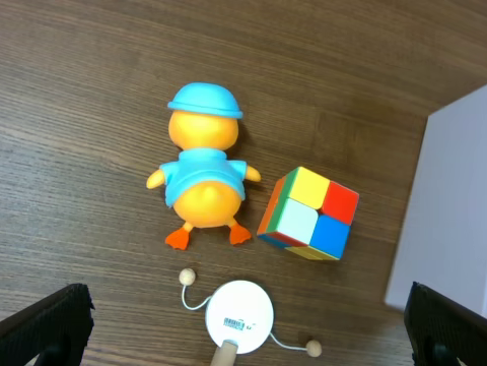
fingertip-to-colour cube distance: 0.132m
